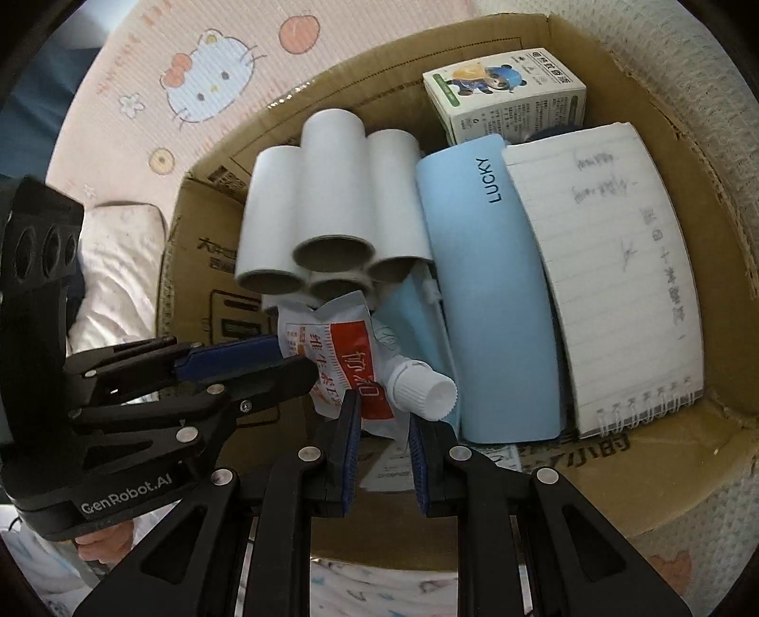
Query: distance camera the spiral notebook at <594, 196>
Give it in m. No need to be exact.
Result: 0.10 metres from the camera.
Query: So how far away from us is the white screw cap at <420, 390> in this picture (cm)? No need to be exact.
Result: I'd estimate 10 centimetres.
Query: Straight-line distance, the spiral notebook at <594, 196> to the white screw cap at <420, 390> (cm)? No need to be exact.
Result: ~12 centimetres
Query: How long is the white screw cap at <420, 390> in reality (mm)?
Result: Roughly 26 millimetres at its longest.
